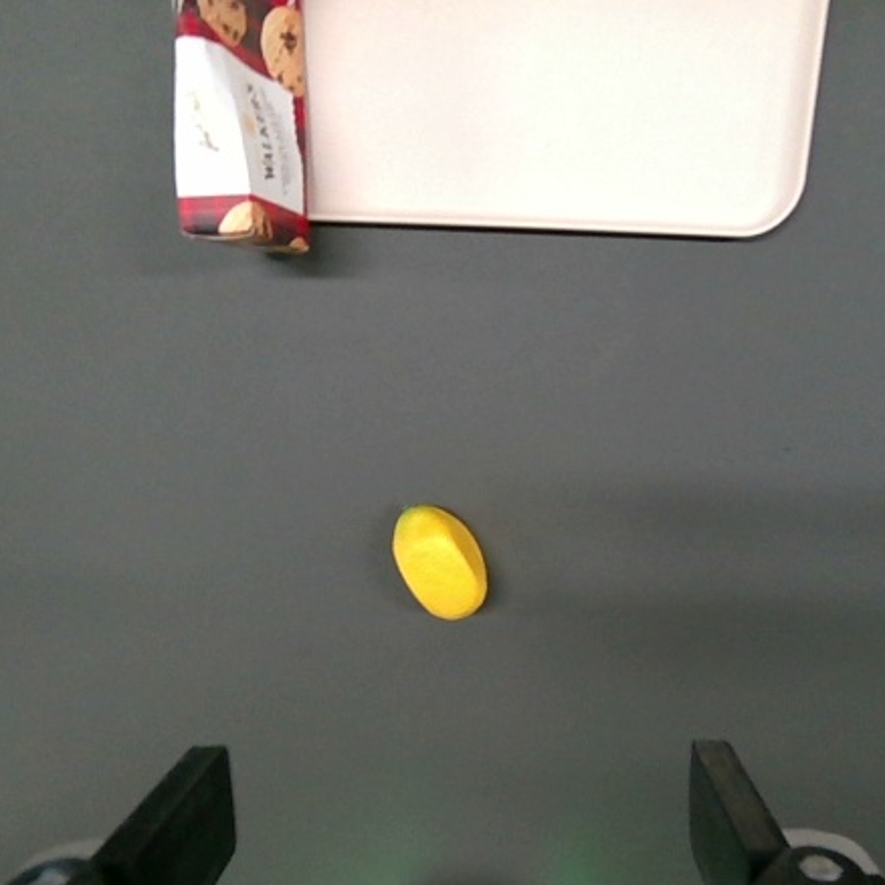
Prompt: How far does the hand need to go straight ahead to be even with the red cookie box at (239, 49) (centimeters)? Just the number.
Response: 32.1

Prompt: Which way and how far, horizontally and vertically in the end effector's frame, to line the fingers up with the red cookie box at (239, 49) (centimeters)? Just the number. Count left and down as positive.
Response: [14.0, -25.4]

